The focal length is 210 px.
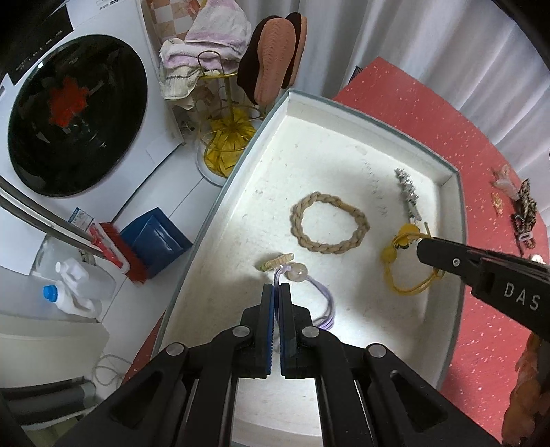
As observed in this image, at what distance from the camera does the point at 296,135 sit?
196mm

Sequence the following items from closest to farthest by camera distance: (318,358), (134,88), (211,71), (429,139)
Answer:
(318,358) → (429,139) → (211,71) → (134,88)

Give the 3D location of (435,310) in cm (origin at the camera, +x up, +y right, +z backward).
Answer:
(-6.9, 14.5, -14.7)

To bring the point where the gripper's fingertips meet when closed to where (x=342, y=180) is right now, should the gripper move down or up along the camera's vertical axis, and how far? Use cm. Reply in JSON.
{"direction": "up", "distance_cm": 8.4}

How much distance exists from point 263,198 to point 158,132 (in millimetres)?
762

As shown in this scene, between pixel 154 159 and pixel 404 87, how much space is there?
879mm

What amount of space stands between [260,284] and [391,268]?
108 mm

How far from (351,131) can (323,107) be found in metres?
0.039

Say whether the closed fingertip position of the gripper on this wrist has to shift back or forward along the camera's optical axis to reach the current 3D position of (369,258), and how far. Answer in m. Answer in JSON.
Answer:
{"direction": "forward", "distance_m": 0.029}

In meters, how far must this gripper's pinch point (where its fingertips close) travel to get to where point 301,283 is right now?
0.025

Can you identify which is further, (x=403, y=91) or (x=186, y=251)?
(x=186, y=251)

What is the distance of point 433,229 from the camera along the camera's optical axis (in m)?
0.177

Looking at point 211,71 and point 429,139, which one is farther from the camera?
point 211,71

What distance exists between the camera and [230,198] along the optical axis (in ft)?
0.493

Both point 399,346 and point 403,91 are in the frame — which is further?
point 403,91

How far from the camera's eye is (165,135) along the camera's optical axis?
70.4 centimetres

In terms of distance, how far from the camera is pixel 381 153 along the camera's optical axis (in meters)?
0.199

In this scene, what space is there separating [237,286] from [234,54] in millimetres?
542

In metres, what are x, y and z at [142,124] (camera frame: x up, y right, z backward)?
(0.390, -0.476, -0.561)

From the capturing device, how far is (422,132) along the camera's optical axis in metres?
0.234

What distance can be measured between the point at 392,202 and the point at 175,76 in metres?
0.504

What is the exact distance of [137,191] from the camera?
0.767 meters

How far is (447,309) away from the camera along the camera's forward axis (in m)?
0.133

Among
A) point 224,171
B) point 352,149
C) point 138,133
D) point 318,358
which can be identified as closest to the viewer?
point 318,358

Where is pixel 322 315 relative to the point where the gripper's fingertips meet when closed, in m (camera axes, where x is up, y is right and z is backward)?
(-0.023, 0.033, -0.012)

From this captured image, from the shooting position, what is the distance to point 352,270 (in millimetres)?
156

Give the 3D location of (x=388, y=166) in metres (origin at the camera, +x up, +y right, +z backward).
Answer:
(0.072, 0.116, -0.193)
